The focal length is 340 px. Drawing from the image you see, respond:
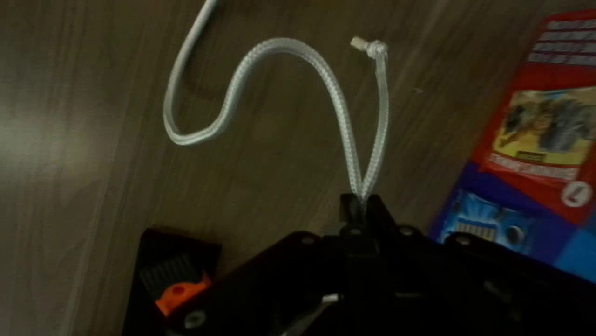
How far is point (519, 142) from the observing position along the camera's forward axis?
0.772 feet

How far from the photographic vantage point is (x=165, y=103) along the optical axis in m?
0.24

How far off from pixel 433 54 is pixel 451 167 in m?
0.09

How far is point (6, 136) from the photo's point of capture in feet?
0.80

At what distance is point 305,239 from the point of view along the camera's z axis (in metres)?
0.12

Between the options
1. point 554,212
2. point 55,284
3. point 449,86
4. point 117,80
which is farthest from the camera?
point 55,284

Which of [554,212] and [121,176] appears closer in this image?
[554,212]

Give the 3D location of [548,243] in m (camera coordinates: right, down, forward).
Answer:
(0.144, 0.043, 0.199)

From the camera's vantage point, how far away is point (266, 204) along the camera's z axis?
0.28 m

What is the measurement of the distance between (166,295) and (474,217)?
0.24 m

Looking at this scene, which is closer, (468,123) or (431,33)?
(431,33)

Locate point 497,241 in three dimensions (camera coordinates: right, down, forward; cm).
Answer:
(13.6, 4.9, 23.5)

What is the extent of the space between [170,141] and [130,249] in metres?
0.11

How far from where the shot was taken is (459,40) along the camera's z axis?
0.24m

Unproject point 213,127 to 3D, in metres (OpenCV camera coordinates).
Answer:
(-0.063, -0.031, 0.248)

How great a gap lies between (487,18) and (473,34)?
1.3cm

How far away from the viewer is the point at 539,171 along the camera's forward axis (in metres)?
0.21

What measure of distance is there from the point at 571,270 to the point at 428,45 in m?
0.16

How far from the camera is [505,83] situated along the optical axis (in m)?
0.26

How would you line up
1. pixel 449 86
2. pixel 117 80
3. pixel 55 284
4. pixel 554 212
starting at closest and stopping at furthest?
pixel 554 212
pixel 117 80
pixel 449 86
pixel 55 284

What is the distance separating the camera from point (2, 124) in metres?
0.24

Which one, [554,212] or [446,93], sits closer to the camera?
[554,212]

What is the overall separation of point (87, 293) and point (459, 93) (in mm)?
354
